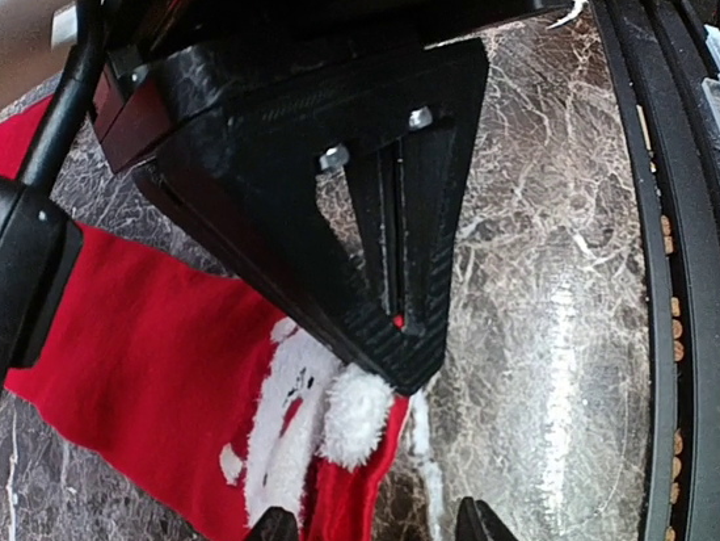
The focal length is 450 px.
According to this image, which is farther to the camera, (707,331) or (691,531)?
(707,331)

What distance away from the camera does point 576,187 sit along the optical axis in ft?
0.54

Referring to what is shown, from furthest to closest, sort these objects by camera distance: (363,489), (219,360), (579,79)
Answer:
(579,79), (219,360), (363,489)

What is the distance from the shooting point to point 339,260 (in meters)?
0.08

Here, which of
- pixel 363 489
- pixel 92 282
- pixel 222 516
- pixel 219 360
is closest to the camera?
pixel 363 489

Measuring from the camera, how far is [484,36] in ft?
0.69

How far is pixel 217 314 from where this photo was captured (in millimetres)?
150

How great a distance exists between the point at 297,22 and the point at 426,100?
0.100ft

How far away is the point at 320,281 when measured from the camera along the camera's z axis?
2.95 inches

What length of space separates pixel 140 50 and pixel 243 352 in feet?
0.34

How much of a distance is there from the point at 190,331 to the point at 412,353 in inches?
3.40

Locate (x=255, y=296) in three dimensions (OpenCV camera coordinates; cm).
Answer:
(-3.6, 0.9, 15.1)

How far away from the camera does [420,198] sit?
0.305 feet

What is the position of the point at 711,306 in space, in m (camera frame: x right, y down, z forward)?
(0.135, 0.013, 0.136)

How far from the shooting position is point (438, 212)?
0.09m

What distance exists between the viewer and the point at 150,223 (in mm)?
179

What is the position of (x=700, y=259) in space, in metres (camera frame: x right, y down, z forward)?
(0.136, -0.006, 0.144)

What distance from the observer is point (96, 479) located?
0.439 ft

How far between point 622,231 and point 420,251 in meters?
0.11

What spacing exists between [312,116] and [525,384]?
111mm

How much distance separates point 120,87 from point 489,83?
0.17m

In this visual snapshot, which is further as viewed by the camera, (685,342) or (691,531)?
(685,342)

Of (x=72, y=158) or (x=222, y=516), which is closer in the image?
(x=222, y=516)
